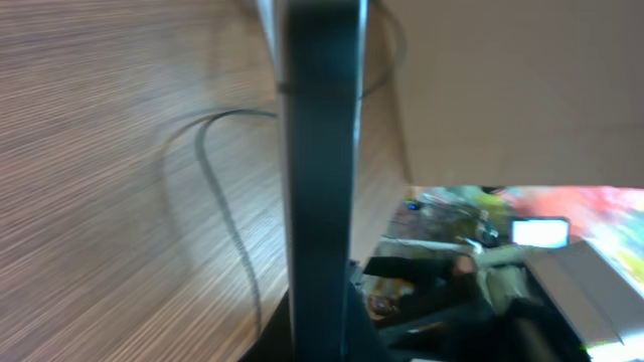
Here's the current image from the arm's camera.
the spot at x=164, y=316 or the spot at x=375, y=179 farther away = The spot at x=375, y=179
the spot at x=442, y=220 / the spot at x=267, y=335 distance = 2.480 metres
measured distance the spot at x=528, y=153 to the spot at x=164, y=316 = 0.762 metres
the spot at x=131, y=259 distance from viewpoint = 0.287 metres
the spot at x=131, y=259 ↔ the spot at x=223, y=77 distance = 0.211 metres
the spot at x=528, y=153 camera range = 0.723 metres
the spot at x=223, y=77 depth (from camera) = 0.367 metres
the spot at x=267, y=335 range from camera = 0.062 metres
